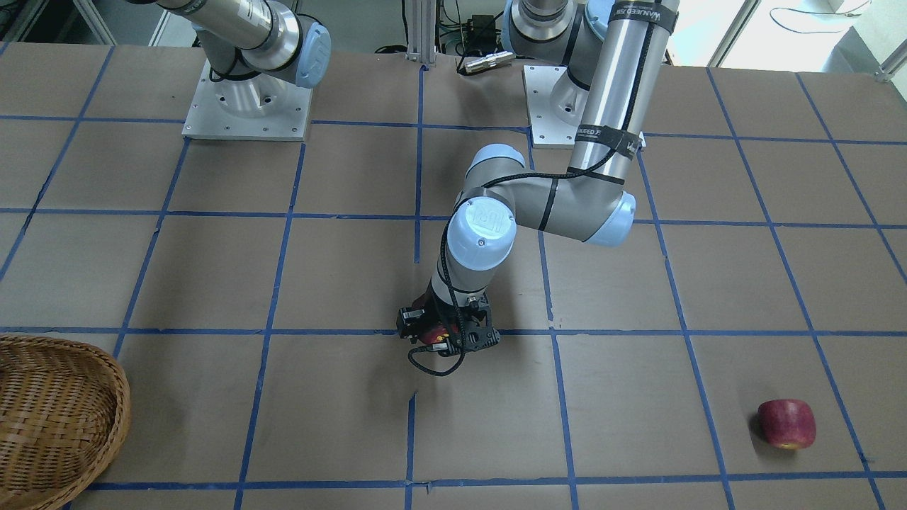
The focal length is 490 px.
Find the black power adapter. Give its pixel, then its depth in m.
(480, 33), 2.232 m
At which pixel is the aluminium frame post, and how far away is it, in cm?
(421, 13), 108.6 cm
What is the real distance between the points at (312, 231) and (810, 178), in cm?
105.6
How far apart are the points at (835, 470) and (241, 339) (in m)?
0.978
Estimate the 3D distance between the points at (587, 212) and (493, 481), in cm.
42.4
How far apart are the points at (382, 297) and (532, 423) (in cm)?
33.5
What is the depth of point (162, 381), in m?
0.794
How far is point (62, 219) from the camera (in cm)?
93.6
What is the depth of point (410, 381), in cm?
80.9
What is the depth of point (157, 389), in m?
0.785
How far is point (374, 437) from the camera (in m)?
0.765
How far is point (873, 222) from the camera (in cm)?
102.2
